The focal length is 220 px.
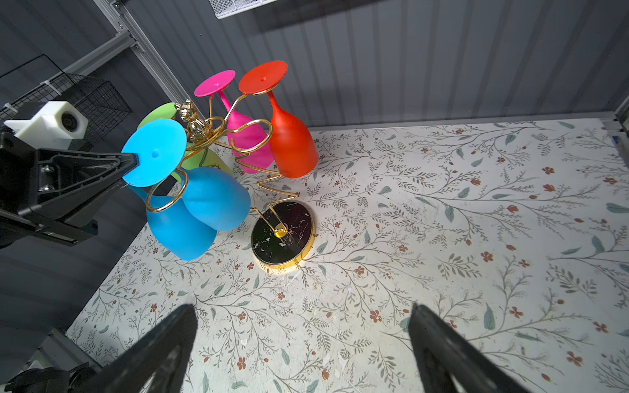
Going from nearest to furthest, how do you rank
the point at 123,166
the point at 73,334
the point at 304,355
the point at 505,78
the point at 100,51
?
the point at 123,166
the point at 304,355
the point at 505,78
the point at 73,334
the point at 100,51

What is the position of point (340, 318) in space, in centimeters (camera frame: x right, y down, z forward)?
(6.5, 20.7, 38.4)

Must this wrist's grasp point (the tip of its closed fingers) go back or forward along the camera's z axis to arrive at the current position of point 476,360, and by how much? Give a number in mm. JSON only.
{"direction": "back", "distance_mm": 29}

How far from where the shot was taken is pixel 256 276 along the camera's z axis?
1.587 feet

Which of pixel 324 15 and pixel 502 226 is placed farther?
pixel 324 15

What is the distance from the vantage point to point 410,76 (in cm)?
53.8

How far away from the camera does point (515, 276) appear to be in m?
0.34

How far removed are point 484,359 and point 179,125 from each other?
0.897 ft

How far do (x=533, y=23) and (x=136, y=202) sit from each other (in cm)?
109.1

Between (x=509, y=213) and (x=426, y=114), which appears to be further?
(x=426, y=114)

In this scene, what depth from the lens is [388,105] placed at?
616 mm

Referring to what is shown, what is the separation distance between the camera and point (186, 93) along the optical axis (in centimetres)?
84.2

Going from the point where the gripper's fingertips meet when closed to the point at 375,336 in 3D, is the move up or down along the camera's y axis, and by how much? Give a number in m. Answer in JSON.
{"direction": "down", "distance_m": 0.167}

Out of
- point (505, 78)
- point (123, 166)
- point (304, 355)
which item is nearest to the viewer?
point (123, 166)

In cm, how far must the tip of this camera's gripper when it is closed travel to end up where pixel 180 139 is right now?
20.9

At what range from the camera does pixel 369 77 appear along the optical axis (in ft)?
1.88

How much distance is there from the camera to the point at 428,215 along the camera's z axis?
43.8 cm

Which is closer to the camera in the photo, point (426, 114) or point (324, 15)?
point (324, 15)

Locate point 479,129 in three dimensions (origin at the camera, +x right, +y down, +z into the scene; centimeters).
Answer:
(41.5, -13.6, 51.5)

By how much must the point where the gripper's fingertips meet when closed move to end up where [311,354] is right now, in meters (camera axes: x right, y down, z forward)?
(0.015, 0.204, 0.274)

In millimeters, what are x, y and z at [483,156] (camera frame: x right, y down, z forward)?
(388, -71, 473)

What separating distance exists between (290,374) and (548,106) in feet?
2.44

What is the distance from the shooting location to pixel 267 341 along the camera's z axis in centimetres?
40.1

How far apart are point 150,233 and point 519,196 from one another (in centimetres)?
92.2

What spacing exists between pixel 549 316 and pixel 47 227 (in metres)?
0.59

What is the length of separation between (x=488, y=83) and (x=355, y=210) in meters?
0.40

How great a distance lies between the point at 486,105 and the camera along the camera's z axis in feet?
1.75
